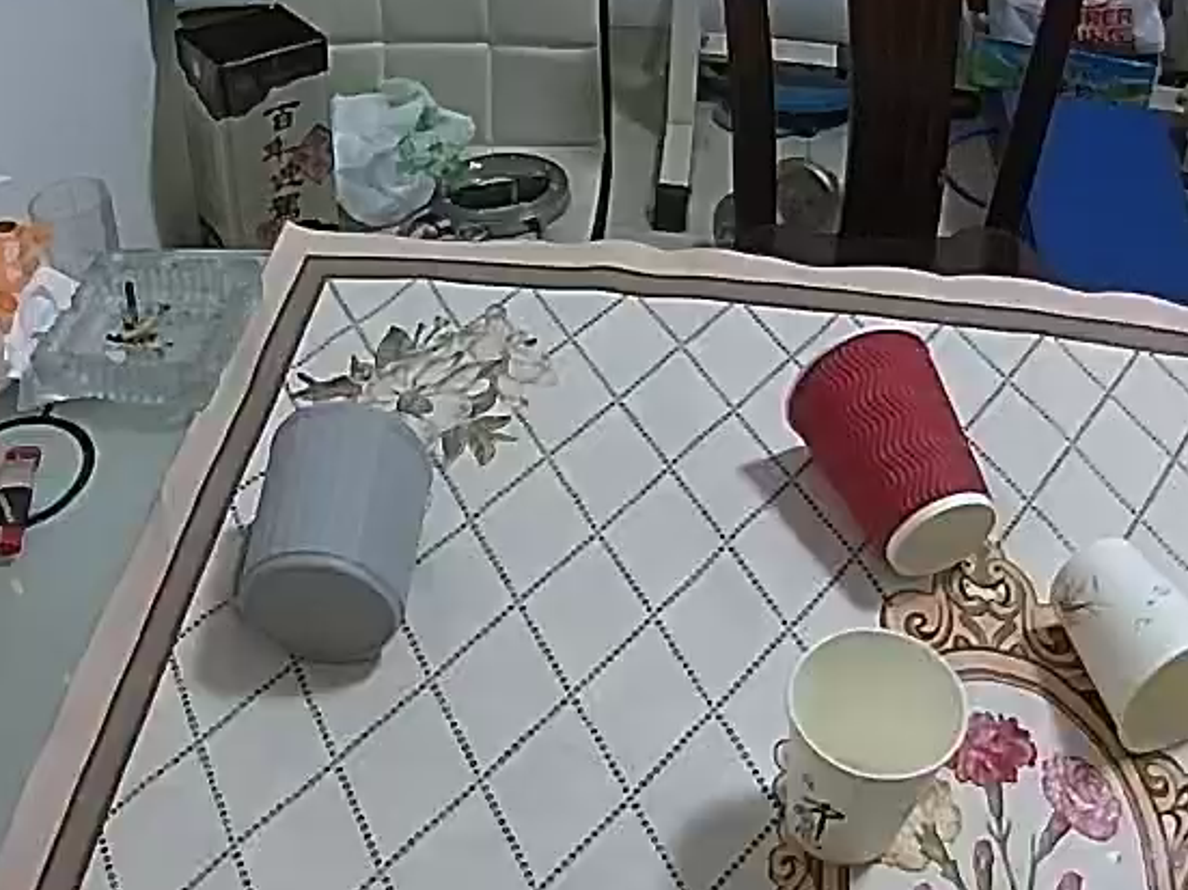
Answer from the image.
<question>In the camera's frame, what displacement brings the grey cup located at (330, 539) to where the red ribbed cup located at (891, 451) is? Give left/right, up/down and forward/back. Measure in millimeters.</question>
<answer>right 273 mm / up 45 mm / forward 24 mm</answer>
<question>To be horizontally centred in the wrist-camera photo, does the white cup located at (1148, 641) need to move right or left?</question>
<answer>left</answer>
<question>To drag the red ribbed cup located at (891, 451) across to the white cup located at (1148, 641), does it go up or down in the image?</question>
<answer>down</answer>
